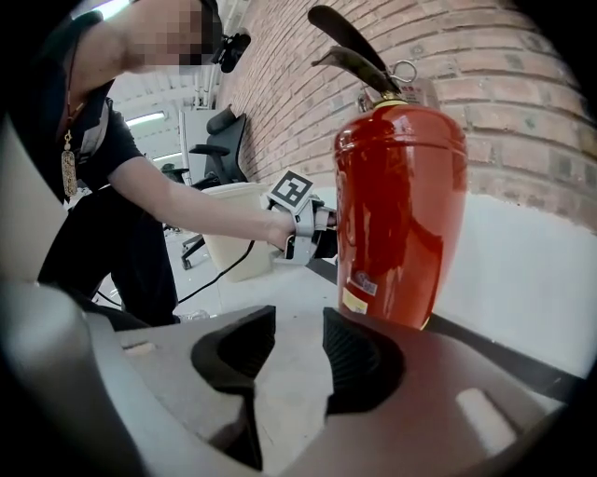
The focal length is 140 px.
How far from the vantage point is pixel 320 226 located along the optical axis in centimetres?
23.0

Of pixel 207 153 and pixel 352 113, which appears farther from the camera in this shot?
pixel 207 153

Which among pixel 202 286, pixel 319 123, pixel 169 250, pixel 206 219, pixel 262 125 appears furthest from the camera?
pixel 169 250

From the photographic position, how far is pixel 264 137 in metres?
0.76

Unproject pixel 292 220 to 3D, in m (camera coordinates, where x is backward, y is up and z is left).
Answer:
(-0.244, 0.031, 0.013)

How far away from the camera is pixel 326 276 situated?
21.19 inches

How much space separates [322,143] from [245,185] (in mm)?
320

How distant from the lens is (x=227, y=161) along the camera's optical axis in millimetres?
900

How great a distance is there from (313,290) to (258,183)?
3.009ft

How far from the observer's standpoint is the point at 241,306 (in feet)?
1.46

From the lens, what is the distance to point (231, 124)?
902 millimetres

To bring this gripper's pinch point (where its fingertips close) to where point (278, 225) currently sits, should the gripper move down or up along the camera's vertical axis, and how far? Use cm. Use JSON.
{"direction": "up", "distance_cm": 7.5}

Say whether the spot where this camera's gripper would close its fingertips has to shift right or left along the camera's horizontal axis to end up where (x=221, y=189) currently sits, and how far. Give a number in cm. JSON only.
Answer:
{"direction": "left", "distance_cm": 27.7}

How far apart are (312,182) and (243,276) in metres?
0.53

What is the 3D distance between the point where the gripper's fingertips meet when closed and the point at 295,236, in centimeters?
14.4

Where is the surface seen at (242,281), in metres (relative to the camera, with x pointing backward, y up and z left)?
(-0.591, -0.196, 0.254)

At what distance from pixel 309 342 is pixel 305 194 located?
34.8 centimetres

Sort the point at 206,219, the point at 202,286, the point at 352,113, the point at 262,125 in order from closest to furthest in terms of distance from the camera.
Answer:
the point at 206,219 → the point at 352,113 → the point at 202,286 → the point at 262,125

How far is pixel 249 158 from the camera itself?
1.09 m

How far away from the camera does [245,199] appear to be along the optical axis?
51.7 cm

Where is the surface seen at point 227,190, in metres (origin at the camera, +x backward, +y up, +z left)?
(-0.466, 0.174, 0.264)

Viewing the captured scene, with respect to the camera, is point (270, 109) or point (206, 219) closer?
point (206, 219)

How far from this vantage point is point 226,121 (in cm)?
88.7

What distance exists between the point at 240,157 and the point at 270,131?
82.7 cm

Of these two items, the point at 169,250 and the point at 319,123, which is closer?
the point at 319,123

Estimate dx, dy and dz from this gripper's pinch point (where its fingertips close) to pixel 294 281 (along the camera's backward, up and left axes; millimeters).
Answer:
(-451, -125, 15)

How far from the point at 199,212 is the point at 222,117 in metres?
1.25
